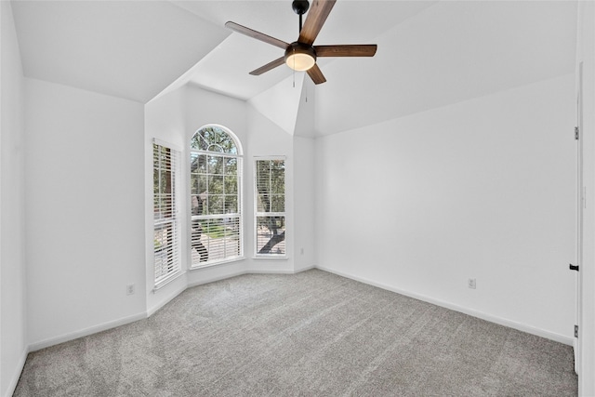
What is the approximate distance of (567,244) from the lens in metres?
2.44

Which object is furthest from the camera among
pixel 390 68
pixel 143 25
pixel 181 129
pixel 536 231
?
pixel 181 129

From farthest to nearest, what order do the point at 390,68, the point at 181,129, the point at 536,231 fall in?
the point at 181,129 > the point at 390,68 > the point at 536,231

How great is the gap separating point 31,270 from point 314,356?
2655 millimetres

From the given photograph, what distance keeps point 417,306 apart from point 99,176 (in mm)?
3943

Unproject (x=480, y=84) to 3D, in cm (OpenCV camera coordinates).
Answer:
(196, -123, 281)

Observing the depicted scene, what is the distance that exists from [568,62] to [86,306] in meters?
5.10

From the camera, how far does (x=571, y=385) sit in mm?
1908

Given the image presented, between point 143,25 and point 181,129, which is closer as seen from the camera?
point 143,25

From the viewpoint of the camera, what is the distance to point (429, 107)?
336cm

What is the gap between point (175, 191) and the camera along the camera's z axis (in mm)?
3820

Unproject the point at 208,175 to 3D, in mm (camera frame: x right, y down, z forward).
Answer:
(-1472, -385, 4348)

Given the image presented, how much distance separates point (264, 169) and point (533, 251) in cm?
381

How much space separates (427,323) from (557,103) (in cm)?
252

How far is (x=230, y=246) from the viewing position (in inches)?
180

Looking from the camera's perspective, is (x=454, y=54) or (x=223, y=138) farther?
(x=223, y=138)

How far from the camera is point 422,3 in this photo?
2.36 meters

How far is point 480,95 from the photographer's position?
2930mm

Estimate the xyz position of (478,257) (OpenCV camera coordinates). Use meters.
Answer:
(2.06, 0.67, 2.99)

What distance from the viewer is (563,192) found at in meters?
2.45

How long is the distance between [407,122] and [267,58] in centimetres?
206

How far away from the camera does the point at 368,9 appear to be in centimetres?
243

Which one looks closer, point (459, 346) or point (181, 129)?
point (459, 346)
